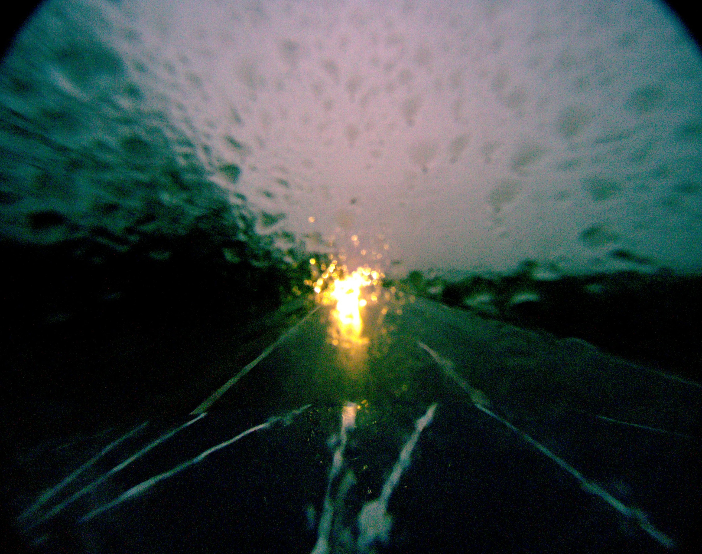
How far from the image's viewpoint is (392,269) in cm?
265

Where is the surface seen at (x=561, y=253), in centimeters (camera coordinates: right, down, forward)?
(175, -22, 207)

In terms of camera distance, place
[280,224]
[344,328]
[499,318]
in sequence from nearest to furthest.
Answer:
[344,328], [499,318], [280,224]

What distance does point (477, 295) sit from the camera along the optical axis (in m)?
25.7

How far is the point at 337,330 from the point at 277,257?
30182mm

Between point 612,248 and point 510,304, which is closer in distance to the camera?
point 612,248

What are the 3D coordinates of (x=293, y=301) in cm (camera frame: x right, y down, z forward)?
(-509, 185, 2133)

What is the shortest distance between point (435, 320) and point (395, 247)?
7.40 metres

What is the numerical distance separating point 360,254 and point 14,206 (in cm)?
1089

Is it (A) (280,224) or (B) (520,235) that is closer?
(B) (520,235)

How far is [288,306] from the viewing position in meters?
17.2

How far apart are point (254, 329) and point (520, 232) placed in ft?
30.3

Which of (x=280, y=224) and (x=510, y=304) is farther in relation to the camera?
(x=280, y=224)

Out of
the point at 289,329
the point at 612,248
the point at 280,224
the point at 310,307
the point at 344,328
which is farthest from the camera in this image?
the point at 280,224

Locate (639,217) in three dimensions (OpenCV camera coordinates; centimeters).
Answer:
(186, -41, 160)

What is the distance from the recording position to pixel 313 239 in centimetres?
5945

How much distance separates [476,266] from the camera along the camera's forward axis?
2.32 meters

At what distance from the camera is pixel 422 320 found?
943 centimetres

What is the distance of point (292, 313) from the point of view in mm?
12701

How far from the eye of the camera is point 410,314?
10843 millimetres

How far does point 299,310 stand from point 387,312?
5.37 meters

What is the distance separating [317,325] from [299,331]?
84cm

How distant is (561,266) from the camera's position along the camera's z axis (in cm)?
197
